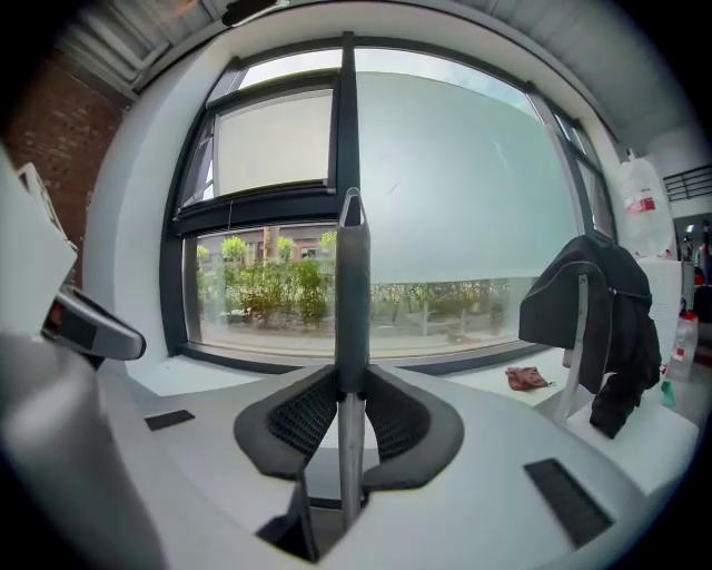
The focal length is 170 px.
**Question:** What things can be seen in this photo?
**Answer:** There is a large window with plants outside, white desks, mesh-backed chairs, a black jacket, a crumpled brown cloth and clear plastic bottles.

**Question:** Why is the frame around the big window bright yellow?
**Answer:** It isn't yellow; it's dark grey.

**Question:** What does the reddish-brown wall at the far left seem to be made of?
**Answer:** It seems to be made of brick.

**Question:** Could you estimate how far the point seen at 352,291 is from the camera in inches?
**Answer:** Roughly 4.0 inches from the viewpoint.

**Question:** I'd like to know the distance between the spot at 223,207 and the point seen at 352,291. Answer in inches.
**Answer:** That's roughly 30.9 inches.

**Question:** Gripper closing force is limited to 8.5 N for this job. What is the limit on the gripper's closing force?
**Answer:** 8.5 N

